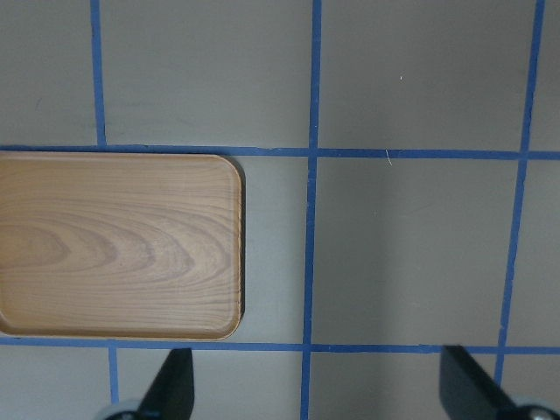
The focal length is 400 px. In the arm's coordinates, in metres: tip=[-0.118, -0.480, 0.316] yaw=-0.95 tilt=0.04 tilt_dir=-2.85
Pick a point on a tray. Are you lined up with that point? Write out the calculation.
Tray: pixel (114, 245)
Where the gripper would land: (296, 221)
Gap right in the picture ~ -0.216 m
Gap up in the picture ~ -0.026 m
Picture right, in the arm's axes = (cos(yaw), sin(yaw)) = (cos(-0.95), sin(-0.95)) = (0.582, -0.813)
Picture up, in the arm's axes = (-sin(yaw), cos(yaw)) = (0.813, 0.582)
Move = gap right * picture right + gap up * picture up = -0.216 * (0.582, -0.813) + (-0.026) * (0.813, 0.582) = (-0.147, 0.160) m
New position = tip + move = (-0.118, -0.480) + (-0.147, 0.160) = (-0.265, -0.320) m
Length of the move = sqrt((-0.147)**2 + 0.160**2) = 0.217 m
Lined up (within 0.02 m)? 0.217 >= 0.02, so no
